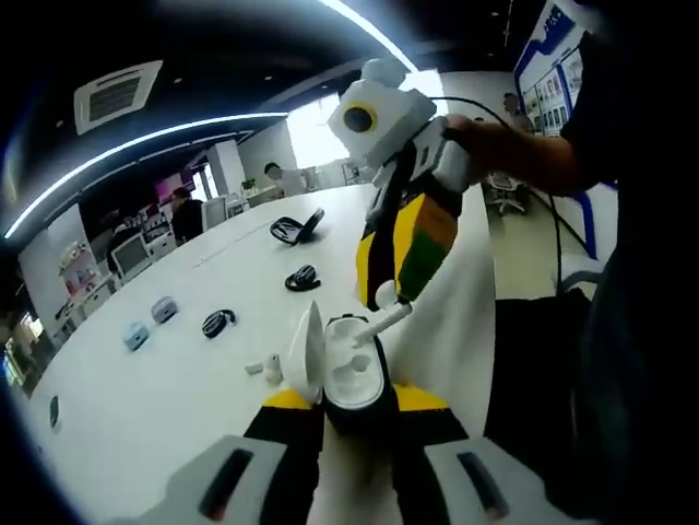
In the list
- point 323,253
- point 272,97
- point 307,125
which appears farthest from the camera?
point 307,125

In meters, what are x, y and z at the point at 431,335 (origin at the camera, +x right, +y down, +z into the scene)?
(0.055, 0.042, 0.154)

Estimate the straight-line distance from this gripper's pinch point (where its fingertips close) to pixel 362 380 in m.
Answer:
0.036

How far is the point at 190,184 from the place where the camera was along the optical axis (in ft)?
7.618

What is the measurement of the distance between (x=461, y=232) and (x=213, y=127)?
567.2cm

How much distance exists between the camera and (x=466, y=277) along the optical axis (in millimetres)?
203

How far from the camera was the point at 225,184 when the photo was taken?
16.697 ft

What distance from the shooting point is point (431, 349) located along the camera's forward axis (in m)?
0.143

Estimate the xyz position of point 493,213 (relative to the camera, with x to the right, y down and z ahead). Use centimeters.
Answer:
(167.2, -75.3, 235.5)

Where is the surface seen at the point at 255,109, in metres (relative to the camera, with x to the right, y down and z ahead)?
(-2.153, -3.584, 3.673)

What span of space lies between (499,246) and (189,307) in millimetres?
2041

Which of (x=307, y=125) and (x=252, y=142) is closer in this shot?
(x=307, y=125)

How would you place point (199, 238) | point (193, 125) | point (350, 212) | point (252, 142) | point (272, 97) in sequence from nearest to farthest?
point (350, 212) → point (199, 238) → point (193, 125) → point (272, 97) → point (252, 142)

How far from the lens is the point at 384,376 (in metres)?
0.092

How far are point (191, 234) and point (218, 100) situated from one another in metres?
2.832

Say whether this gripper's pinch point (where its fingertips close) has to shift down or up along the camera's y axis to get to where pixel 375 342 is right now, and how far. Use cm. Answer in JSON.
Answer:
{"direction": "up", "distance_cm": 1.8}

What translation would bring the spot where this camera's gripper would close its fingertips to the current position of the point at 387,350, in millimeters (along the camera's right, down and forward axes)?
(25, 1, 28)

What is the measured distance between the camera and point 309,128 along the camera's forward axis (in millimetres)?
4529

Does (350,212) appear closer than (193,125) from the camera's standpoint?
Yes

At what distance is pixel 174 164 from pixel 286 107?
3341mm

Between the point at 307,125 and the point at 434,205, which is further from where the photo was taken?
the point at 307,125

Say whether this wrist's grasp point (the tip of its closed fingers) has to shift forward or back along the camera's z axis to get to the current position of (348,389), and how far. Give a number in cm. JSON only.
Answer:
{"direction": "back", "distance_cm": 3.9}

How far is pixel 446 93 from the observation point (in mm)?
3127

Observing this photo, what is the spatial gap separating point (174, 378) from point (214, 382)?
59 millimetres

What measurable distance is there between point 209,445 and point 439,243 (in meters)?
0.185

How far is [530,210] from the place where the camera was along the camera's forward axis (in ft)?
7.362

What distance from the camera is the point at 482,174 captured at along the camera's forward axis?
172 millimetres
